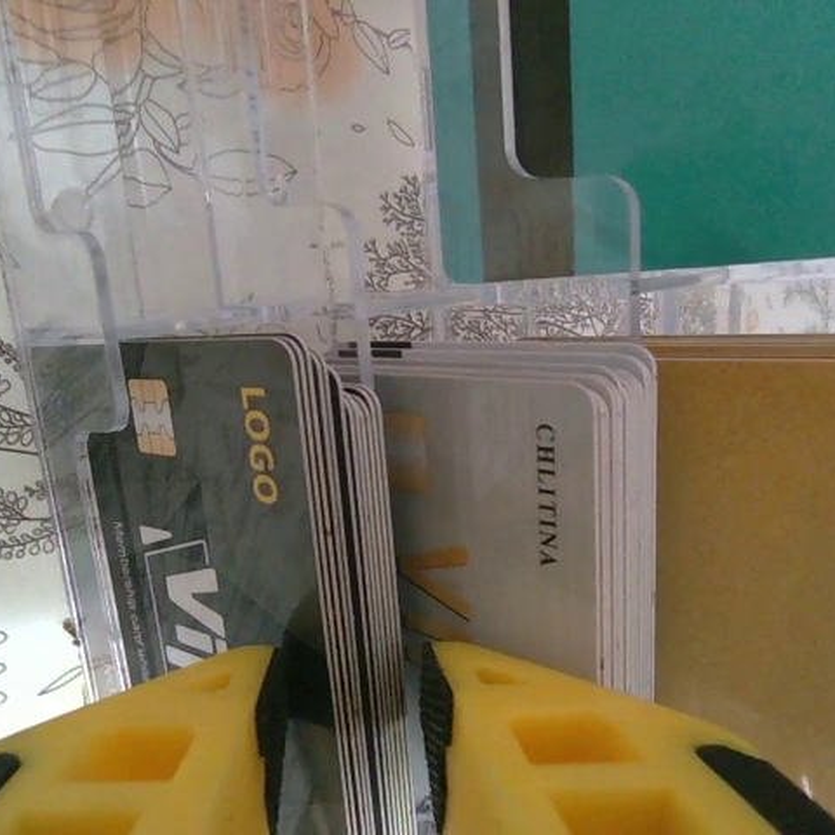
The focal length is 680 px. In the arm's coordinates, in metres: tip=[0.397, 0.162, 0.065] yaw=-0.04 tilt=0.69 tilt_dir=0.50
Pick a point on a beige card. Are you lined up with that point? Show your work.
Beige card: pixel (776, 447)
Going straight down, the gripper lands at: (354, 675)
Gap right in the image: about 0.026 m
Gap up in the image: about 0.033 m
Image right, in the arm's axes = (cos(yaw), sin(yaw)) = (cos(-0.04), sin(-0.04)) = (0.999, -0.040)
Image up, in the arm's axes = (-sin(yaw), cos(yaw)) = (0.040, 0.999)
Move = gap right * image right + gap up * image up = 0.026 * (0.999, -0.040) + 0.033 * (0.040, 0.999) = (0.027, 0.032) m
New position = tip + move = (0.397, 0.162) + (0.027, 0.032) = (0.424, 0.194) m
Length of the move = sqrt(0.027^2 + 0.032^2) = 0.042 m
Lined up (within 0.02 m)? 0.042 >= 0.02, so no
